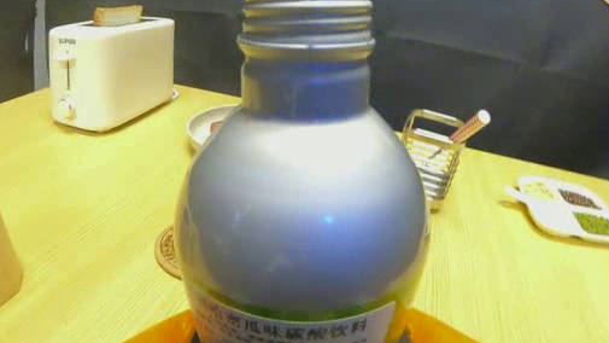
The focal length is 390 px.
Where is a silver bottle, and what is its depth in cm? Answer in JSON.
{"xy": [303, 216], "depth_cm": 7.4}
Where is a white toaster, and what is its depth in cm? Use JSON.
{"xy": [110, 62], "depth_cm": 50.9}
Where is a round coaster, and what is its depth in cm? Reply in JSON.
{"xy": [163, 240], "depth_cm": 32.7}
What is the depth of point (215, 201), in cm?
7.9
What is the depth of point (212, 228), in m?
0.079
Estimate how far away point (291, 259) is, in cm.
7.4
